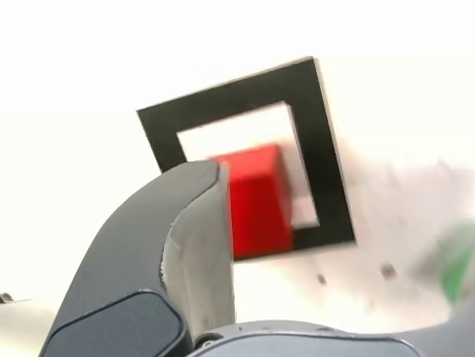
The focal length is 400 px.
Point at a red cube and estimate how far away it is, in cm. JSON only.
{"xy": [256, 199], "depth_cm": 18.2}
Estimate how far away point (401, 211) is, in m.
0.21
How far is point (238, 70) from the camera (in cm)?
19.6
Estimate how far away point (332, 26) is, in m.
0.18
